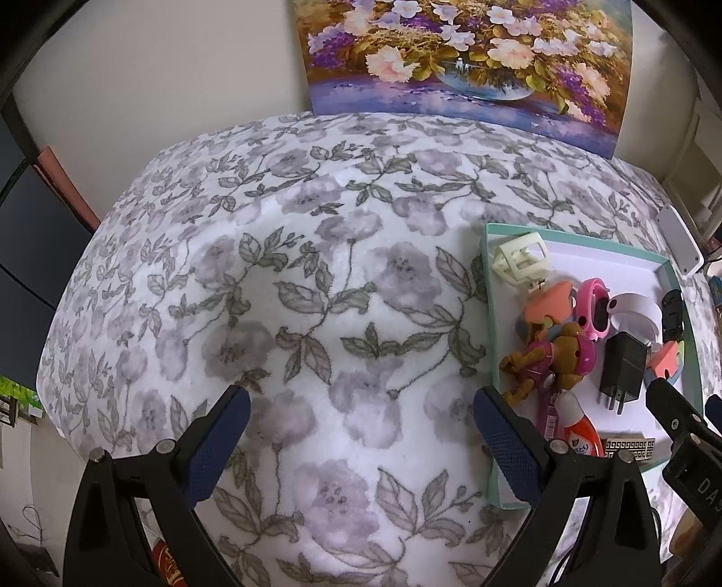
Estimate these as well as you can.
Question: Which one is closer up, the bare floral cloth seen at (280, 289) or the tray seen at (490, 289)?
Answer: tray

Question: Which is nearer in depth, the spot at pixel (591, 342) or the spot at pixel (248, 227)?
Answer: spot at pixel (591, 342)

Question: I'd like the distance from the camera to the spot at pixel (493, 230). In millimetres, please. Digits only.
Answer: 225

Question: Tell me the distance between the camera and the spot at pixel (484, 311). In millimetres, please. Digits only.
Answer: 218

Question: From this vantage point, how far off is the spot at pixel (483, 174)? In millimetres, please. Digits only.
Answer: 294

